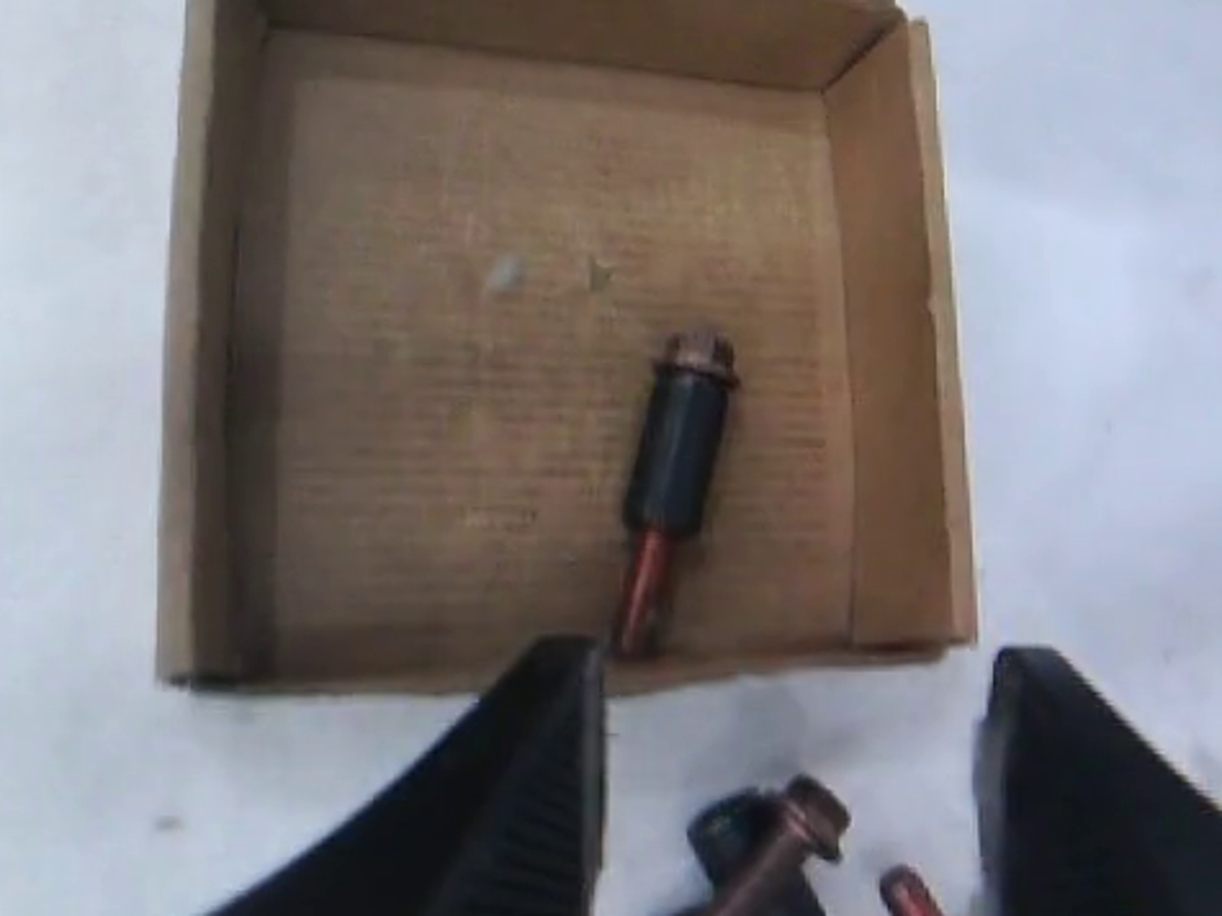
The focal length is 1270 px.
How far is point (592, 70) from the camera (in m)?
0.31
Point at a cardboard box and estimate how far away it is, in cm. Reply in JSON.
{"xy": [901, 343], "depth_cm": 28.9}
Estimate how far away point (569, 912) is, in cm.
10.4
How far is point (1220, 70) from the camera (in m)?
0.38
